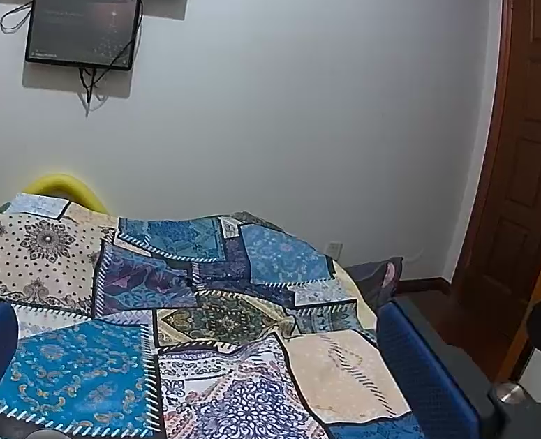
**Question:** Between the point at (x=297, y=224) and the patchwork bedspread seen at (x=84, y=372), which is at greater depth?
**Answer:** point at (x=297, y=224)

**Question:** Depth-wise, the point at (x=320, y=202) or the point at (x=212, y=112): which comes first?
**Answer:** point at (x=212, y=112)

**Question:** What distance is the point at (x=442, y=184) from the camera at? I need it in m. Just the number.
**Answer:** 2.25

**Question:** Given 0.7 m, is the point at (x=216, y=36) nearer the camera than that? (Y/N)
**Answer:** N.

**Question:** what's the real distance the patchwork bedspread seen at (x=84, y=372) to the point at (x=212, y=112)
I need it in m. Just the number.
**Answer:** 1.34

**Question:** How far away from the viewer does the point at (x=89, y=368) sit? I need it in m. Just the number.
**Answer:** 0.46

**Question:** Measure the point at (x=89, y=368) to the point at (x=216, y=36), straight line. I need it in m. Just the number.
**Answer:** 1.41

**Question:** Find the depth of the point at (x=100, y=179). I need it in m. Just the number.
**Answer:** 1.57

